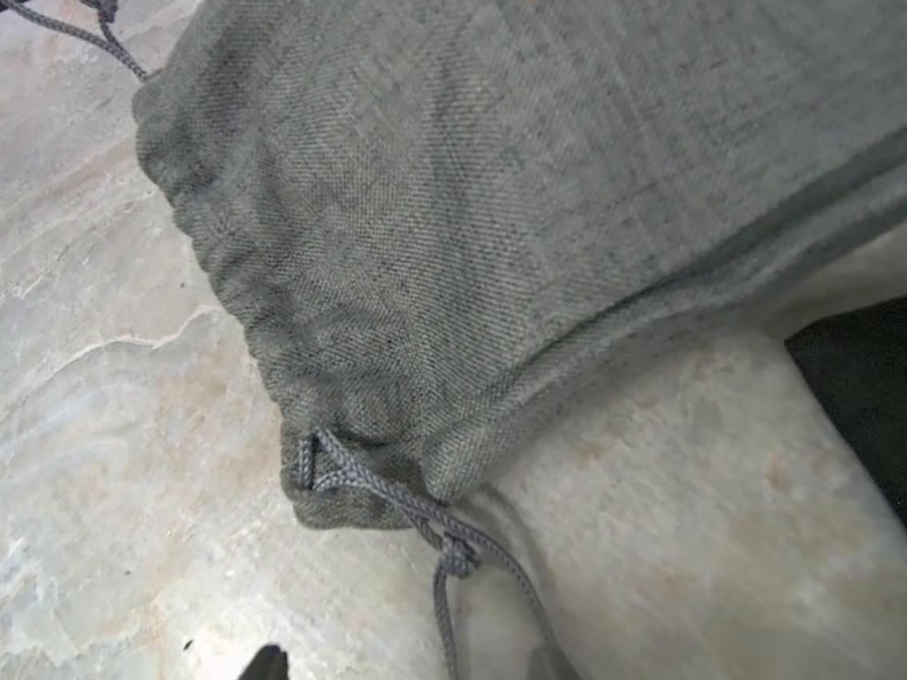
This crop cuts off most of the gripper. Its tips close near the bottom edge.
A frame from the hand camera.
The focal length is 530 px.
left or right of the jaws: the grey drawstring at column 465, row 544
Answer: right
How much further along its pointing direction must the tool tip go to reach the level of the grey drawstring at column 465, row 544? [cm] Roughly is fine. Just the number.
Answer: 4
